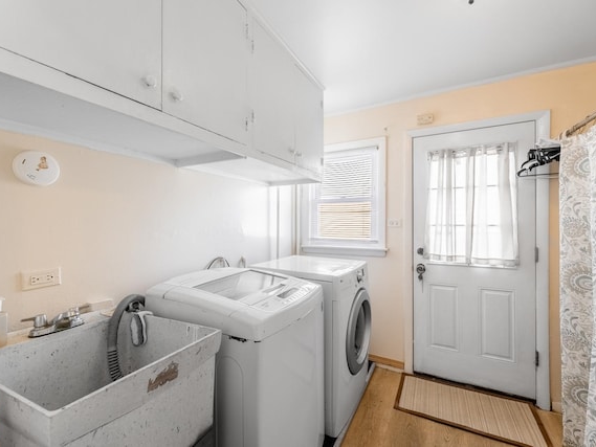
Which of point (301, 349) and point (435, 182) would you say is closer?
point (301, 349)

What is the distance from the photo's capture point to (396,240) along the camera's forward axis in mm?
2619

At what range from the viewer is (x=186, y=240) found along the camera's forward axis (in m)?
1.73

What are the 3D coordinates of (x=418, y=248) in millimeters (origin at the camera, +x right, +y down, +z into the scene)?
(1051, 221, 2524)

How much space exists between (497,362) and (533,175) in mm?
1458

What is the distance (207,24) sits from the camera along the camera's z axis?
1.16 meters

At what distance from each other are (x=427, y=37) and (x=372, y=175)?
123 cm

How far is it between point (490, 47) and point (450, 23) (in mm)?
449

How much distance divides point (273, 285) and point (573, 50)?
244 cm

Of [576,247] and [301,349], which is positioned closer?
[301,349]

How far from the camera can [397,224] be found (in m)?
2.61

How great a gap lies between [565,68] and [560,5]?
79cm

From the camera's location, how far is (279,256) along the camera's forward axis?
2.70 m

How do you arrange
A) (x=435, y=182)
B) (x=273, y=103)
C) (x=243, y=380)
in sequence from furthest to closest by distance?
(x=435, y=182), (x=273, y=103), (x=243, y=380)

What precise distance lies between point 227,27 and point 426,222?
2.07 meters

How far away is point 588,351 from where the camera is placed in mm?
1647

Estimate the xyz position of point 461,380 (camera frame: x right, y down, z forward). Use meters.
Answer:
(1.34, 1.29, 2.37)

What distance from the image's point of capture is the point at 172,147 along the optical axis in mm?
1341

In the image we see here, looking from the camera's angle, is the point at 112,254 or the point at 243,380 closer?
the point at 243,380

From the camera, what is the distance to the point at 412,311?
2545mm

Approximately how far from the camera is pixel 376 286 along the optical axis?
2.69 metres

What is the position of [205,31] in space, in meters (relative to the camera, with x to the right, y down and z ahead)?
(-0.38, -0.78, 1.15)

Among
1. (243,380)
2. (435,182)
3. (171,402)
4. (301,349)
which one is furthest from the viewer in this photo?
(435,182)
